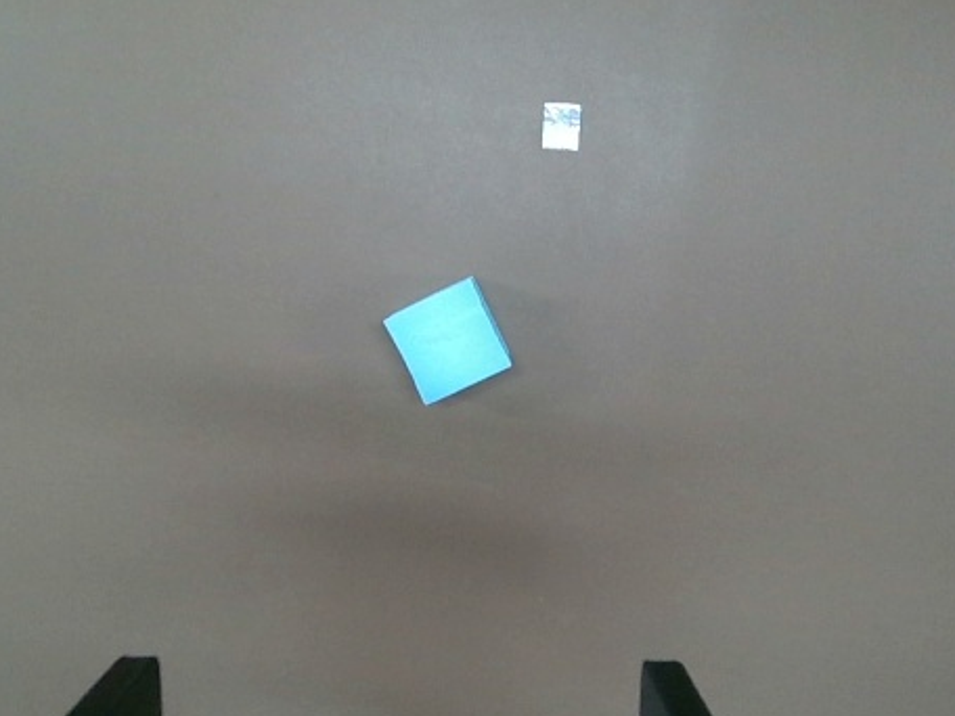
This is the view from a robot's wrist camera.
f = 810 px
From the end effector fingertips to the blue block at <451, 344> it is 13.9 in.
